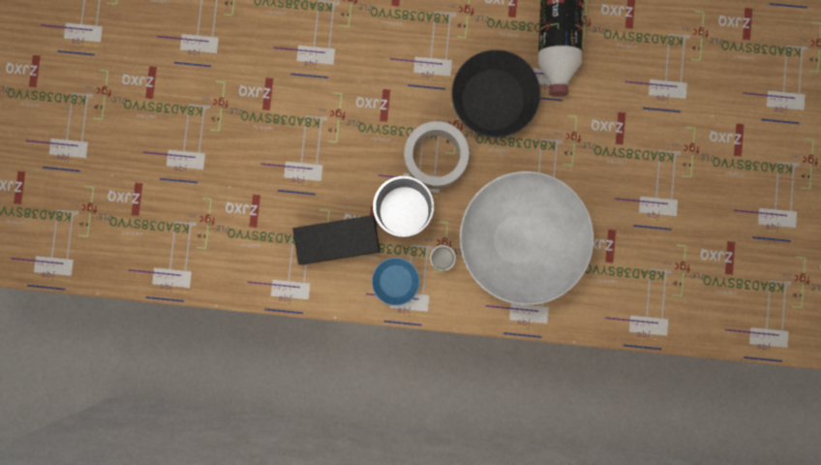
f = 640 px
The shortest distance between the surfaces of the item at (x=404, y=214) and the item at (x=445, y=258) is 36 millimeters.
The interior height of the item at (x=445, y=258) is 29 millimeters.
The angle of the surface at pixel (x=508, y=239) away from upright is 90 degrees.
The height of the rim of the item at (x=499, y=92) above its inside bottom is 38 millimeters.
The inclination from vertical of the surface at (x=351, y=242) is 90 degrees.
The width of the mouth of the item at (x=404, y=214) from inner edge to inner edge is 87 millimeters.
